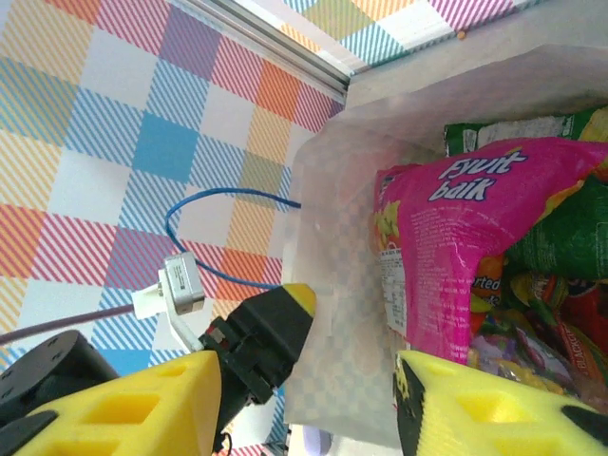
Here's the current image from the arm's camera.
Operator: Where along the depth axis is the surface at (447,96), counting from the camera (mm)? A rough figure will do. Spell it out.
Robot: two hundred sixty-six millimetres
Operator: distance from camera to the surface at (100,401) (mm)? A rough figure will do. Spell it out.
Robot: sixty-nine millimetres
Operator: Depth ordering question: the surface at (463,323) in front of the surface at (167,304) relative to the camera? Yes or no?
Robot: yes
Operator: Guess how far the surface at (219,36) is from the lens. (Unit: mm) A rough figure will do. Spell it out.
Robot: six hundred twenty millimetres
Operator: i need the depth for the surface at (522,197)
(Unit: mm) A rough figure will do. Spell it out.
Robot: two hundred one millimetres
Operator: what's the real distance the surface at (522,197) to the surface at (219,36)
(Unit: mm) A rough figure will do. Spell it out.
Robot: five hundred seventy-seven millimetres
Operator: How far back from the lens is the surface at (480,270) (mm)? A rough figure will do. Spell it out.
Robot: two hundred sixty-two millimetres
